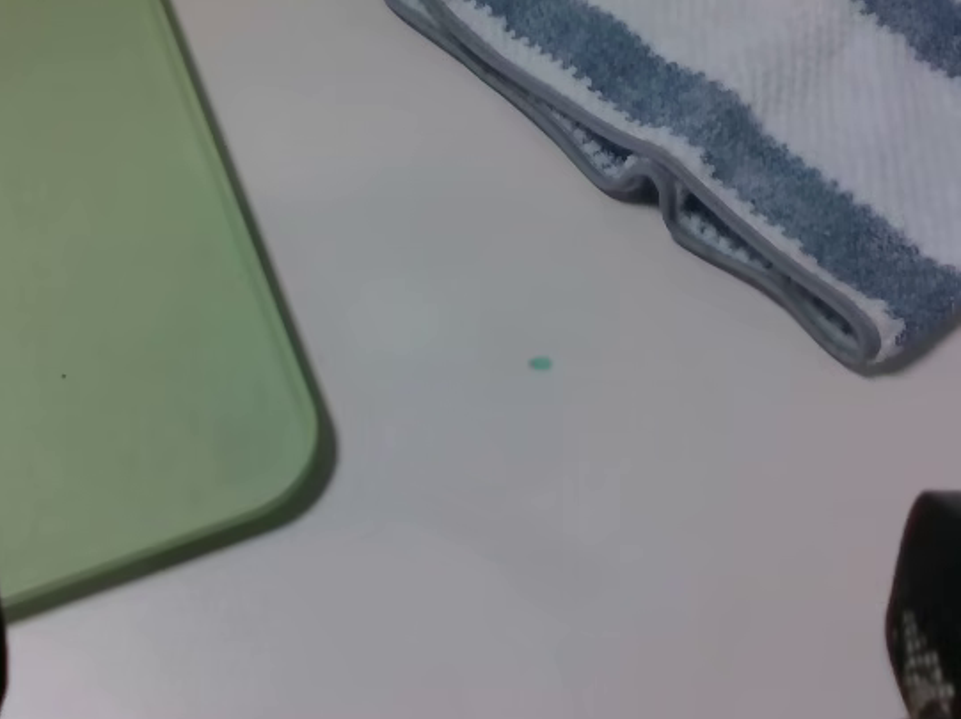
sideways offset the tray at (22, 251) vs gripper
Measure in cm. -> 15.9 centimetres left
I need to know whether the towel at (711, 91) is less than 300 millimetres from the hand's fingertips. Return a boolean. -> False
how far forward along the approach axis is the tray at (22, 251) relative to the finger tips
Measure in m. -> ~0.325 metres
